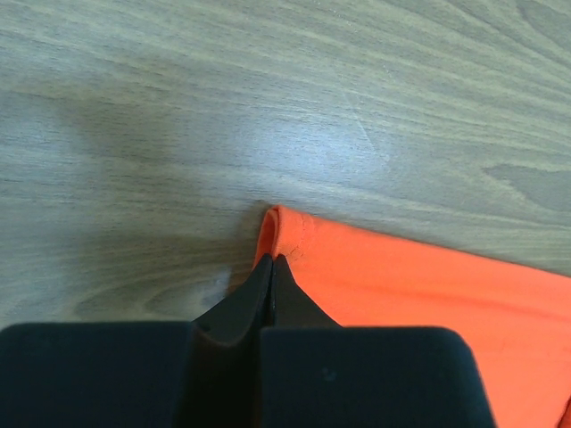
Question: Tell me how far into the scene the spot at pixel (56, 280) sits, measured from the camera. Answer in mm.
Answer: approx. 131 millimetres

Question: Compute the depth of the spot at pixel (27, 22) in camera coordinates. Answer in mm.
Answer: approx. 110 millimetres

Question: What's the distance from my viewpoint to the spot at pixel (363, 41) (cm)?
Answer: approx. 16.2 centimetres

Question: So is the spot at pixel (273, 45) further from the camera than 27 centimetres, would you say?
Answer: no

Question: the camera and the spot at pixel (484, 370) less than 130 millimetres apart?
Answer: no

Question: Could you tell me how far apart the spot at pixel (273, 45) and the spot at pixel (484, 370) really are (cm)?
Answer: approx. 27.2 centimetres

